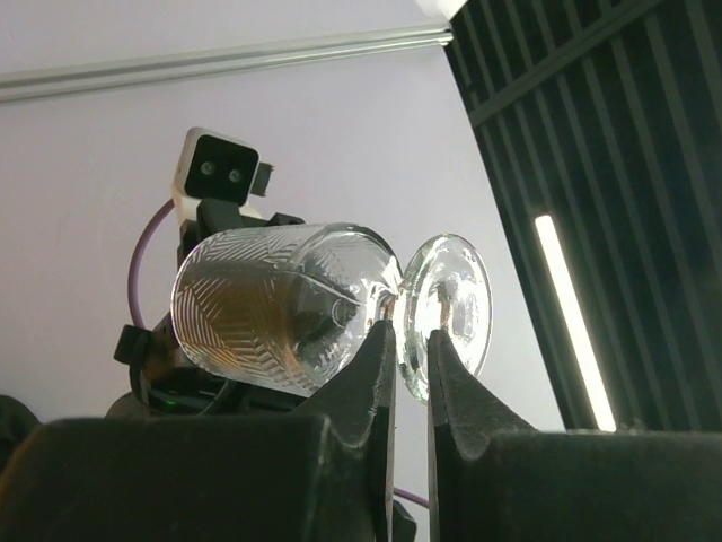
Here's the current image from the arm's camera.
| point [568, 112] camera range | 2.5 m |
| point [434, 197] depth from viewpoint | 0.9 m |
| depth reading for point [623, 63] | 2.1 m |
